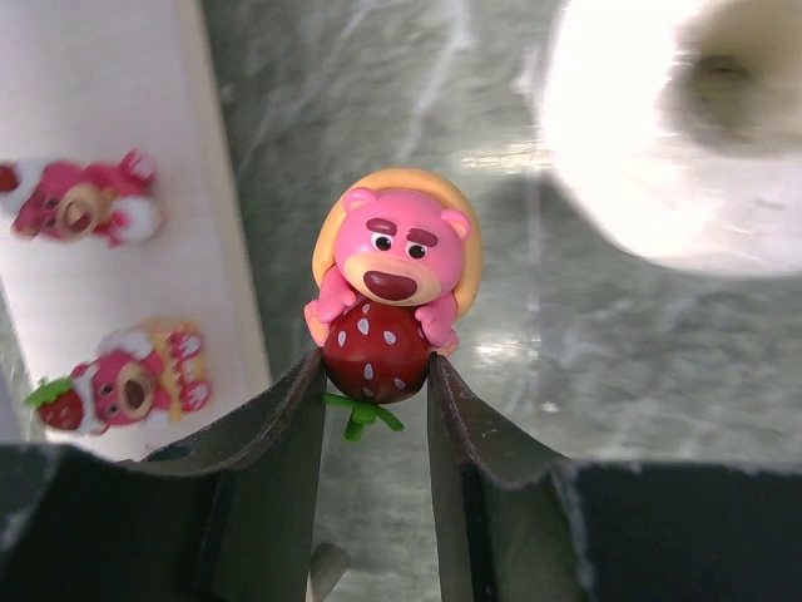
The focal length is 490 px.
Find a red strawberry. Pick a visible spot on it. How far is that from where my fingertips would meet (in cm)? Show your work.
Where the fingertips would meet: pixel (379, 362), depth ~ 14.9 cm
Red strawberry: pixel (377, 348), depth ~ 13.0 cm
Ahead = object depth - fingertip depth = 13.0 - 14.9 = -1.9 cm
Right of the fingertips ~ 0.0 cm
Down from the fingertips ~ -0.6 cm
Straight-line distance = sqrt(ahead**2 + right**2 + down**2) = sqrt((-1.9)**2 + 0.0**2 + (-0.6)**2) = 2.0 cm
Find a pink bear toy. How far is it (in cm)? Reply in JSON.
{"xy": [399, 238], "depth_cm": 13.0}
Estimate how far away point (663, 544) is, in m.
0.030
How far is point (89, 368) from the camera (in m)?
0.221
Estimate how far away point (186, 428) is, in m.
0.279
